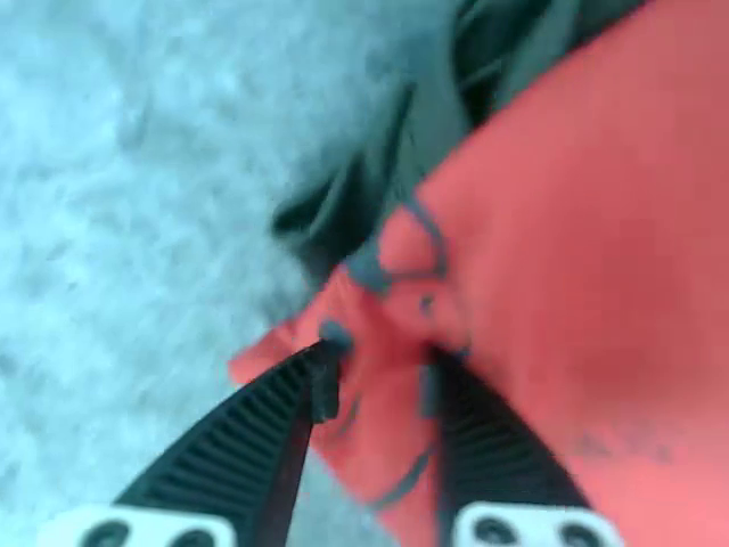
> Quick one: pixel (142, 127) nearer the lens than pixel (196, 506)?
No.
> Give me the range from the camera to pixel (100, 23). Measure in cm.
Somewhere near 10.6cm.
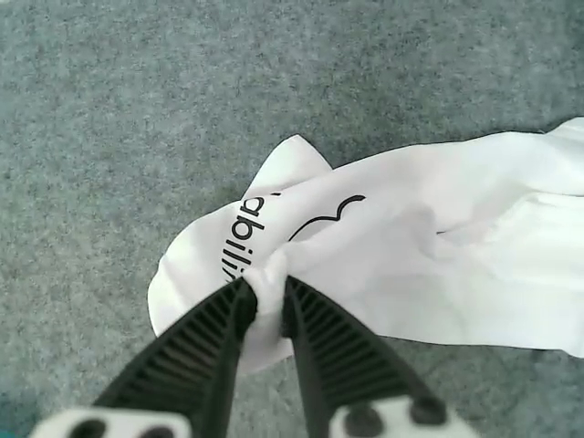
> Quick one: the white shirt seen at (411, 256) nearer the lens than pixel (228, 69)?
Yes.
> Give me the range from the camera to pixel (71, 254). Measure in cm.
Somewhere near 26.4cm.
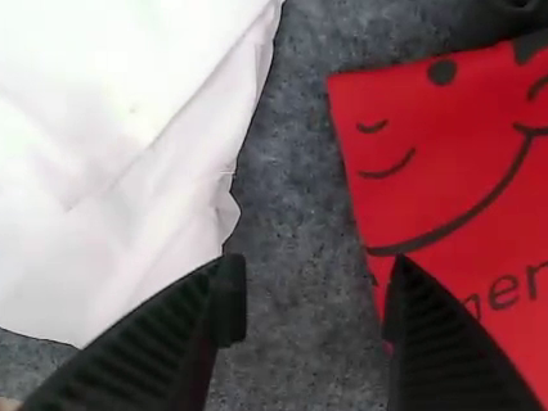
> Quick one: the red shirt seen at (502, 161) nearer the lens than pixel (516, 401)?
No.
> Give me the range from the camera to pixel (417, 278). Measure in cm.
Somewhere near 12.3cm.
